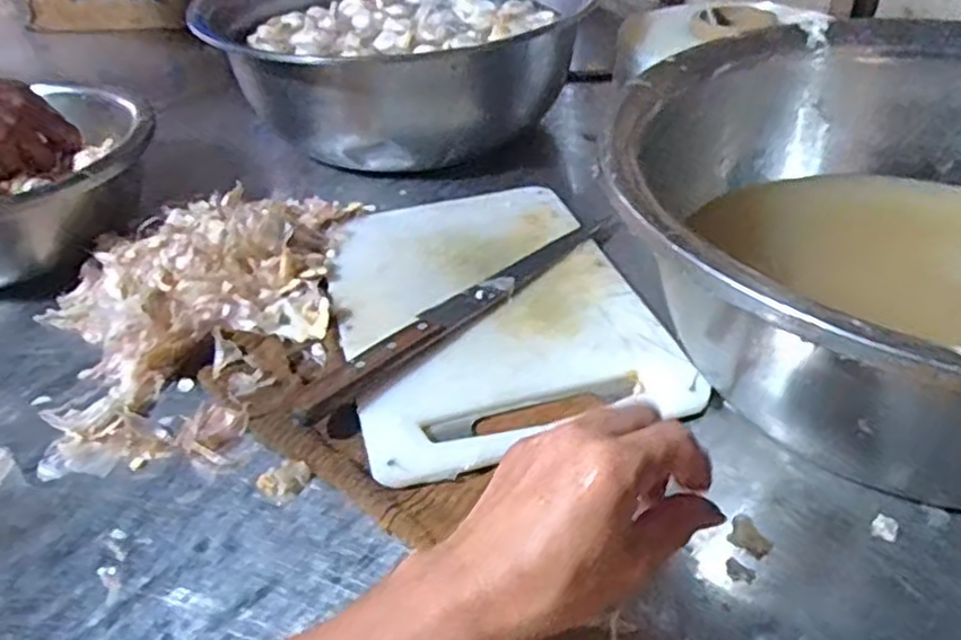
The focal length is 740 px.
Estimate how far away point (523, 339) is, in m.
0.617
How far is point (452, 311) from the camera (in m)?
0.593
